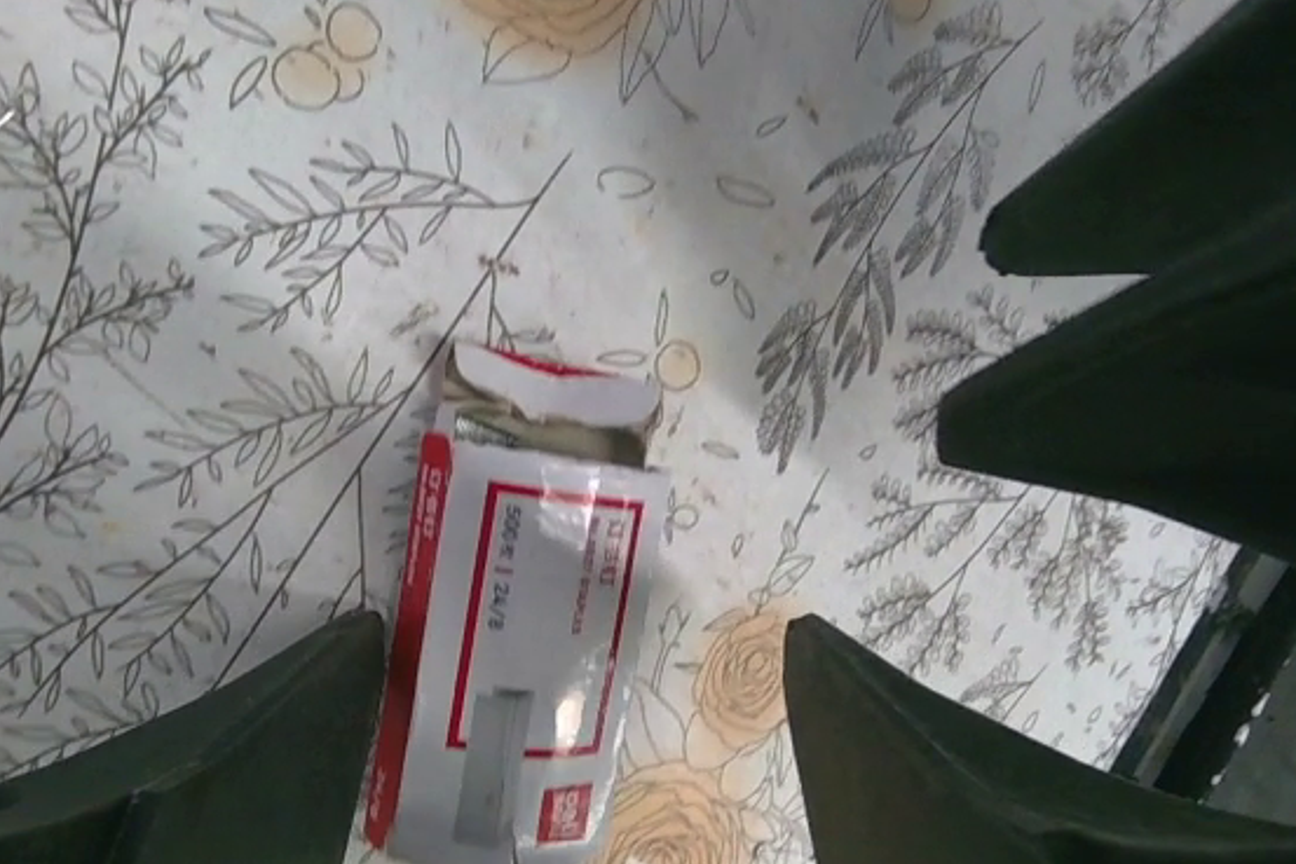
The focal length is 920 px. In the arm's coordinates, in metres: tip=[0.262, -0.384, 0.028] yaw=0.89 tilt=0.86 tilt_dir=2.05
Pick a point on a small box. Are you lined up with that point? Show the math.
Small box: pixel (540, 502)
Where the gripper would land if it went straight down: (577, 629)
Offset right in the image ≈ -0.008 m
Offset up in the image ≈ 0.022 m
Image right, in the arm's axes = (cos(yaw), sin(yaw)) = (cos(0.89), sin(0.89)) = (0.629, 0.777)
Image up, in the arm's axes = (-sin(yaw), cos(yaw)) = (-0.777, 0.629)
Move = offset right · image right + offset up · image up = -0.008 · (0.629, 0.777) + 0.022 · (-0.777, 0.629) = (-0.022, 0.008) m
New position = tip + move = (0.262, -0.384) + (-0.022, 0.008) = (0.240, -0.376) m
Length of the move = √((-0.022)² + 0.008²) = 0.023 m
Lined up (within 0.02 m)? 0.023 ≥ 0.02, so no
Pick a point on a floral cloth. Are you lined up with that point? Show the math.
Floral cloth: pixel (186, 197)
Where the gripper would land if it went straight down: (577, 629)
Offset right in the image ≈ -0.056 m
Offset up in the image ≈ 0.066 m
Image right, in the arm's axes = (cos(yaw), sin(yaw)) = (cos(0.89), sin(0.89)) = (0.629, 0.777)
Image up, in the arm's axes = (-sin(yaw), cos(yaw)) = (-0.777, 0.629)
Move = offset right · image right + offset up · image up = -0.056 · (0.629, 0.777) + 0.066 · (-0.777, 0.629) = (-0.087, -0.002) m
New position = tip + move = (0.262, -0.384) + (-0.087, -0.002) = (0.175, -0.386) m
Length of the move = √((-0.087)² + (-0.002)²) = 0.087 m
Lined up (within 0.02 m)? 0.087 ≥ 0.02, so no
